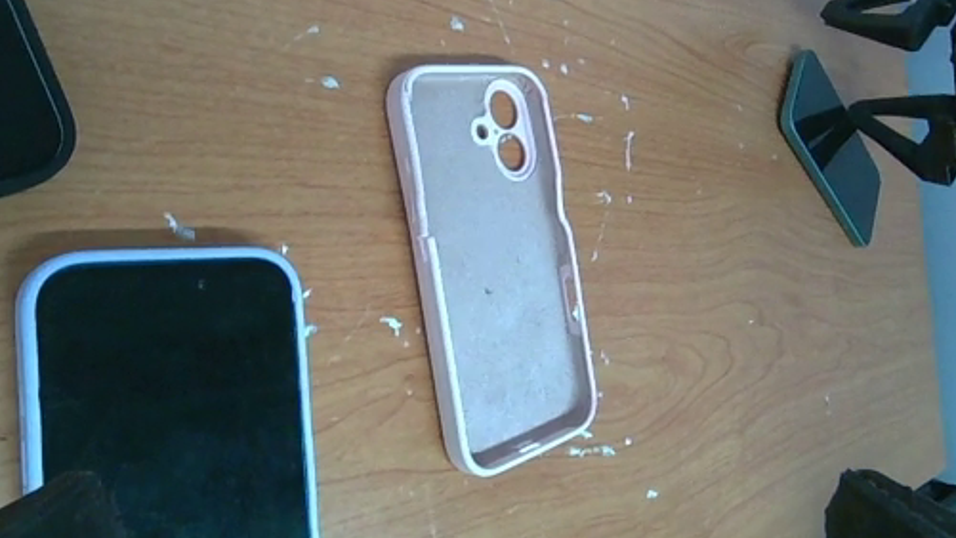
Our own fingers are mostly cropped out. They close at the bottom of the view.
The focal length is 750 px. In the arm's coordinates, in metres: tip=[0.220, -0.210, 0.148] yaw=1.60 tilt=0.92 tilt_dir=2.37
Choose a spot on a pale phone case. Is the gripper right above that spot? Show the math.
Pale phone case: pixel (497, 269)
Going straight down, the gripper lands at: (122, 440)
Offset right in the image ≈ 0.139 m
Offset up in the image ≈ 0.055 m
Image right, in the arm's axes = (cos(yaw), sin(yaw)) = (cos(1.60), sin(1.60)) = (-0.029, 1.000)
Image up, in the arm's axes = (-sin(yaw), cos(yaw)) = (-1.000, -0.029)
Move = offset right × image right + offset up × image up = 0.139 × (-0.029, 1.000) + 0.055 × (-1.000, -0.029) = (-0.059, 0.137) m
Target = tip + move = (0.220, -0.210) + (-0.059, 0.137) = (0.161, -0.073) m
Distance to move = √((-0.059)² + 0.137²) = 0.149 m
Lined up (within 0.02 m)? 0.149 ≥ 0.02, so no
